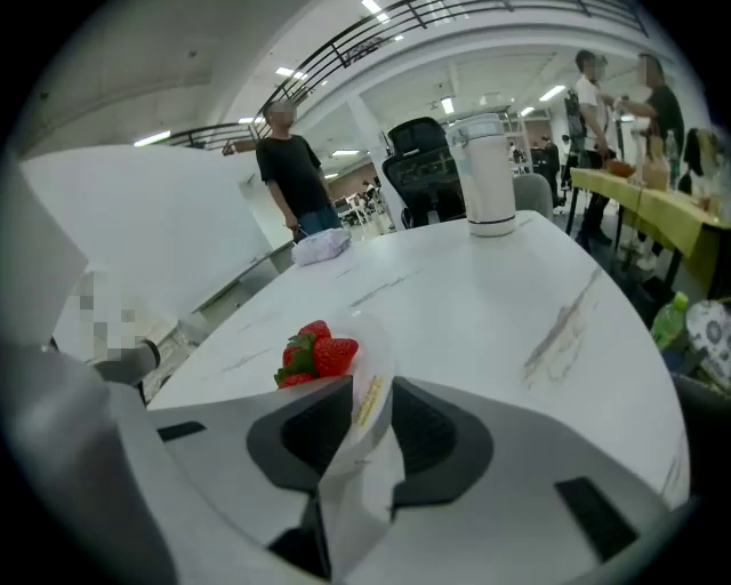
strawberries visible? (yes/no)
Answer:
yes
